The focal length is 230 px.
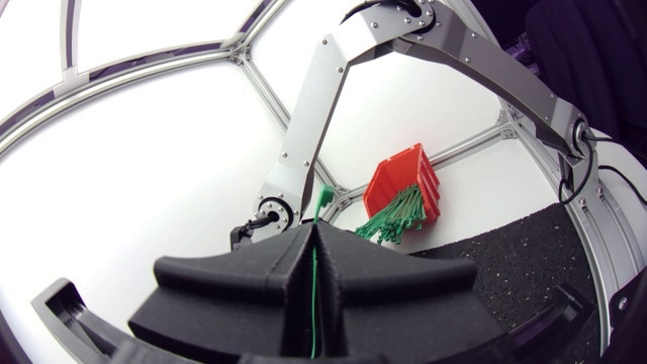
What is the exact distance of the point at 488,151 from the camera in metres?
0.51

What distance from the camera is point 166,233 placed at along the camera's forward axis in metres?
0.46

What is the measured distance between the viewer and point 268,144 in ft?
2.65

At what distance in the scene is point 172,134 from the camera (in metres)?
0.56

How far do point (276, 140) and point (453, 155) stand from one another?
0.62 meters

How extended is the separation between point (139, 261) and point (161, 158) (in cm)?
27.7

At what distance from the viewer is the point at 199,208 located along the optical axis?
55.0cm

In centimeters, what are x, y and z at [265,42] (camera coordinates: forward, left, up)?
(78.6, 18.9, 47.2)

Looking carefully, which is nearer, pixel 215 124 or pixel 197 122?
pixel 197 122

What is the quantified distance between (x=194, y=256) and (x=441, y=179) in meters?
0.70

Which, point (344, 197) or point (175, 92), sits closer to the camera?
point (175, 92)

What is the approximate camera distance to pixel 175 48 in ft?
1.90

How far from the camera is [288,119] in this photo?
87.0 centimetres

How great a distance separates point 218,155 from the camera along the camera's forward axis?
651mm

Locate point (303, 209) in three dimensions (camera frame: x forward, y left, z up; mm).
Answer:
(284, 13, -57)

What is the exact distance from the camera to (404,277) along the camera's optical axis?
37 millimetres

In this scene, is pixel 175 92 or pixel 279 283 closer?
pixel 279 283

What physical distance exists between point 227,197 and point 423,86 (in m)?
0.67

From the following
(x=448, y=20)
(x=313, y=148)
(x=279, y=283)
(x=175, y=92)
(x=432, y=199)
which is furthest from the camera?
(x=175, y=92)

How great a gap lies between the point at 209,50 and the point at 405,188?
0.84m

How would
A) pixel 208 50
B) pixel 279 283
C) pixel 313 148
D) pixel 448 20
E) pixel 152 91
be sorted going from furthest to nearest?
pixel 208 50 > pixel 152 91 > pixel 313 148 > pixel 448 20 > pixel 279 283

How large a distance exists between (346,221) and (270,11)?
79.1cm

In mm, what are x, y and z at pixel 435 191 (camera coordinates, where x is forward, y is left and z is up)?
(505, -298, -67)
